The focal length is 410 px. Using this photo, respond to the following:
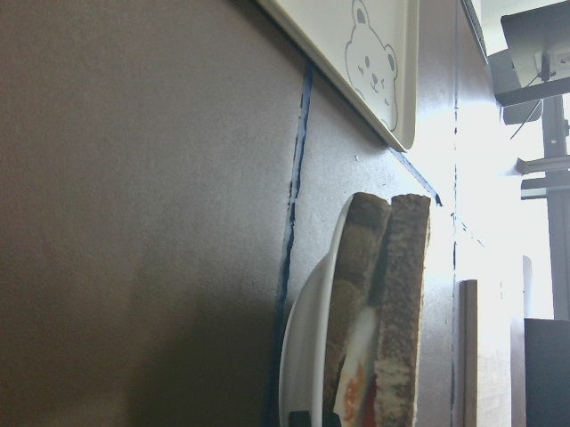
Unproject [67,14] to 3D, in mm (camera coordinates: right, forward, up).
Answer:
(-77, 146, 71)

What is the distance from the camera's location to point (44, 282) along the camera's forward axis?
0.441 ft

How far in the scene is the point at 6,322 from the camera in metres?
0.124

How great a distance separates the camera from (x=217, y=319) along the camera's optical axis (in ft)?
0.641

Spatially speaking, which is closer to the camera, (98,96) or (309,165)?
(98,96)

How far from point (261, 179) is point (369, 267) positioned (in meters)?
0.090

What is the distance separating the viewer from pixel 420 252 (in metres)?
0.163

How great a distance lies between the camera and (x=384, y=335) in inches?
5.96

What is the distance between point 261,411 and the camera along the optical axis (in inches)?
8.52

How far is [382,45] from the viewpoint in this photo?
389 mm

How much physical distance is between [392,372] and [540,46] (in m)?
1.182

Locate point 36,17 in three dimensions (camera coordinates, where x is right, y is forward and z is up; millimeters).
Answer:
(-83, 138, 66)

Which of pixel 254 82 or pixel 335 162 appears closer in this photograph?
pixel 254 82

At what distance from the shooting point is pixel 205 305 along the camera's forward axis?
190mm

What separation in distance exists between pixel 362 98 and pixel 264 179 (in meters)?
0.126

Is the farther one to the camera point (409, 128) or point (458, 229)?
point (458, 229)

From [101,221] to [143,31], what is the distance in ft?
0.269

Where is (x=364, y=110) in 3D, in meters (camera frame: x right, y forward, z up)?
(0.063, 0.327, 0.083)

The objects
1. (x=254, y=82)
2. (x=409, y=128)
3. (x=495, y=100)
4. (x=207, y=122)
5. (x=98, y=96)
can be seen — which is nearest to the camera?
(x=98, y=96)

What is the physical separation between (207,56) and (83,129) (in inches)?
3.12

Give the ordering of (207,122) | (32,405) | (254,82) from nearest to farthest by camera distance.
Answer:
1. (32,405)
2. (207,122)
3. (254,82)

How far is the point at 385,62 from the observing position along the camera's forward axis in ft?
1.288

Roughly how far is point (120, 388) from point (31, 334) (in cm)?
4.0
